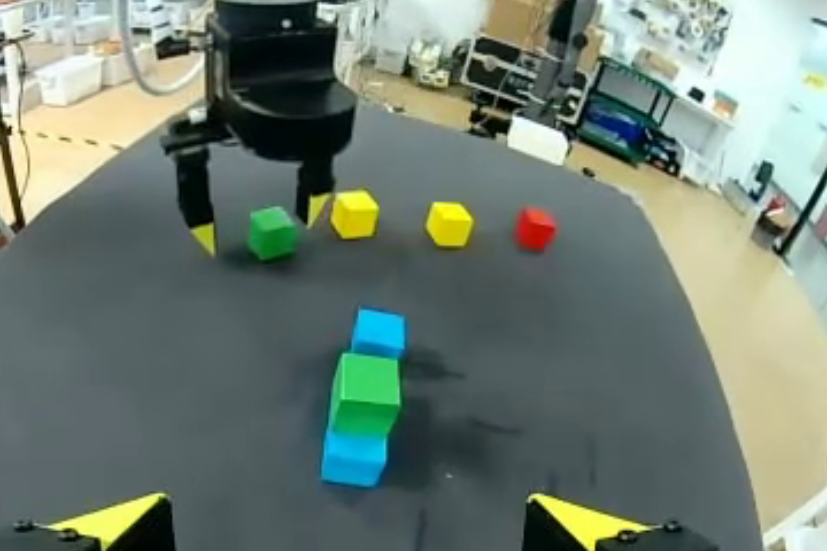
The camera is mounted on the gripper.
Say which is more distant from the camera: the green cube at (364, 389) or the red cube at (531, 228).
The red cube
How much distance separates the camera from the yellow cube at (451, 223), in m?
Approximately 0.433 metres
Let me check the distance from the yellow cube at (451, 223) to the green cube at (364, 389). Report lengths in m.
Approximately 0.248 metres
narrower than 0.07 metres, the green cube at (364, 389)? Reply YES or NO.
YES
